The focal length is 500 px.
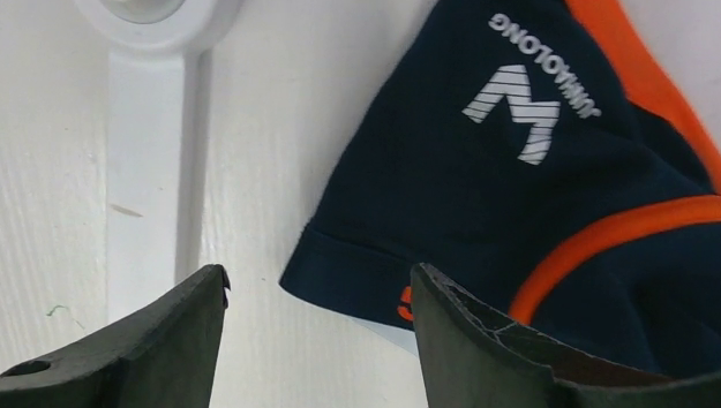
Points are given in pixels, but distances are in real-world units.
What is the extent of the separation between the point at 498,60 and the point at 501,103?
0.050ft

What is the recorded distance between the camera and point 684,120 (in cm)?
21.1

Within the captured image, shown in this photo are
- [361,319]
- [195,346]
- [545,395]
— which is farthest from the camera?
[361,319]

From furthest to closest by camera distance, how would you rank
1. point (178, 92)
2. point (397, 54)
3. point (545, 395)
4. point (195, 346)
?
1. point (397, 54)
2. point (178, 92)
3. point (195, 346)
4. point (545, 395)

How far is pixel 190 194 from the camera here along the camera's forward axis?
0.668ft

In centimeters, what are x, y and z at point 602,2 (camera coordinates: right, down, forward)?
(8.9, -7.4, 19.2)

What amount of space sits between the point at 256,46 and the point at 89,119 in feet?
0.25

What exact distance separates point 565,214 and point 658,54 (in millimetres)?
76

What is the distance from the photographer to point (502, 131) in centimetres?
19.1

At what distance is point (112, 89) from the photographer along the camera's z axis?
0.18 meters

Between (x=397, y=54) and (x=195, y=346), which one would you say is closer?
(x=195, y=346)

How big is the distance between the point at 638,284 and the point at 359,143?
12.1 cm

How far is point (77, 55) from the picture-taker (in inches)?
7.55

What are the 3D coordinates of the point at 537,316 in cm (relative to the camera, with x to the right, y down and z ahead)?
(6.6, 4.3, 19.3)

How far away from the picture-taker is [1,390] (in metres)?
0.04

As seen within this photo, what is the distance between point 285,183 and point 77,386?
6.15 inches

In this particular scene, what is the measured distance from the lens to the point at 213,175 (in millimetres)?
208

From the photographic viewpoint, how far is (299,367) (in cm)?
23.4

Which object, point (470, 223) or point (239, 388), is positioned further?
point (239, 388)

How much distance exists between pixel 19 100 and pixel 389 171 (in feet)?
0.50

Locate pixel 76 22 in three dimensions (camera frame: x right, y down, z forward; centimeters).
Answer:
(-11.2, -7.2, 18.9)

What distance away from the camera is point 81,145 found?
0.20 meters

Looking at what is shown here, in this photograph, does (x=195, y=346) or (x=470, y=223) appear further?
(x=470, y=223)
